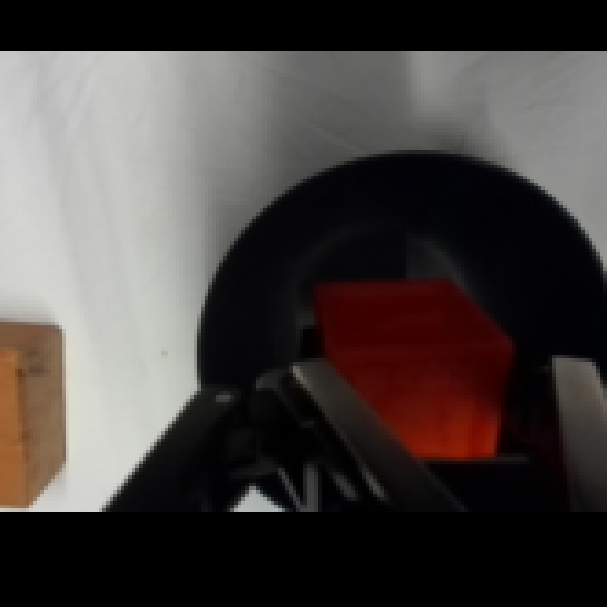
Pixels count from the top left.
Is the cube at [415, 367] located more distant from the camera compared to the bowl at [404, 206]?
No.
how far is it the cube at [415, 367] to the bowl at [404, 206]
About 12.0 cm.
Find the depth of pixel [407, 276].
About 23.5 cm.
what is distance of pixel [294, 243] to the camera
About 22.3 cm.
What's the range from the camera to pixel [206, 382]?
About 18.9 cm.
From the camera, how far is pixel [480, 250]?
About 22.2 cm.
